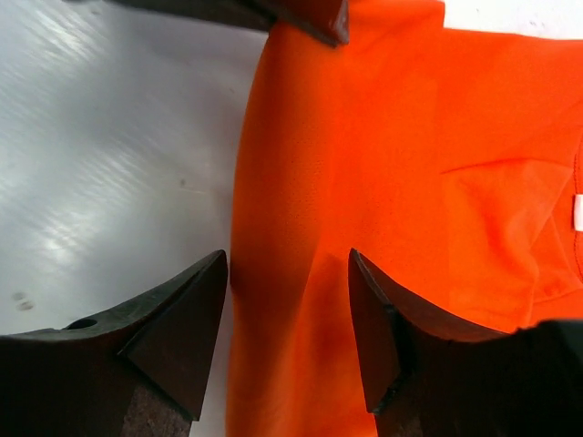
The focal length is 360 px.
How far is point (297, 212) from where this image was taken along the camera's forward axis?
0.411 ft

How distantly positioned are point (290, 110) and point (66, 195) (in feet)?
0.325

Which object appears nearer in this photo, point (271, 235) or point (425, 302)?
point (425, 302)

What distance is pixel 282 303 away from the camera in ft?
0.458

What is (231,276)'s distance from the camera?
14.6 centimetres

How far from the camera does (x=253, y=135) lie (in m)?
0.121

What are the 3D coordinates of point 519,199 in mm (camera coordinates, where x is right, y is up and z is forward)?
(137, 10, 221)

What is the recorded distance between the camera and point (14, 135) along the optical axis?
5.32 inches

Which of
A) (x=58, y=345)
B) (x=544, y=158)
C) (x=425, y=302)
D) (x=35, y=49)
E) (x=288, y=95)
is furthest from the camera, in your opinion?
(x=544, y=158)

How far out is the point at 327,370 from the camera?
7.38 inches

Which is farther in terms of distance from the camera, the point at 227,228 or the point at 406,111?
the point at 406,111

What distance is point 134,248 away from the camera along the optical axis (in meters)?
0.155

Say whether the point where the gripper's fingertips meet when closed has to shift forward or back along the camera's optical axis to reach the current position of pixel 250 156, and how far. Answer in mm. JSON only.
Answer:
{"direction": "back", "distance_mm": 26}

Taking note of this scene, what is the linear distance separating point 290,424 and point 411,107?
0.178 meters

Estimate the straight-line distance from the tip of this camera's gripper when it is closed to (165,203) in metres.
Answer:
0.059

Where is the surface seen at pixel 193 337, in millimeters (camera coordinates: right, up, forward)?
(-31, -36, 106)

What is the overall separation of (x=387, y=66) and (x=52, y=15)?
150 mm

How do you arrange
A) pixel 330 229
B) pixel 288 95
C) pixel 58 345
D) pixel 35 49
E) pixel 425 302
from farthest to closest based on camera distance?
pixel 330 229, pixel 35 49, pixel 288 95, pixel 425 302, pixel 58 345

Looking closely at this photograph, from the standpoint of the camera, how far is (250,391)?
0.507 ft

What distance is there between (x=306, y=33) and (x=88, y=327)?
3.81 inches

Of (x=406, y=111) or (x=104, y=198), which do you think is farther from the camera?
(x=406, y=111)

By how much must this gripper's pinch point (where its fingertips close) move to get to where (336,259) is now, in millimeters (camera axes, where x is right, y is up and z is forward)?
(25, -4, 38)

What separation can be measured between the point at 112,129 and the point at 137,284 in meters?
0.067

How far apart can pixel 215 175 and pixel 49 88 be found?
0.233ft

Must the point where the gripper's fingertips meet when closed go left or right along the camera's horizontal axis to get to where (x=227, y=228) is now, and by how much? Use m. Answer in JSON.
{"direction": "left", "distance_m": 0.028}

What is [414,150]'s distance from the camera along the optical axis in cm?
19.6

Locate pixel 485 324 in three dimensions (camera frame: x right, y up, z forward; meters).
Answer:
(0.117, -0.068, 0.222)
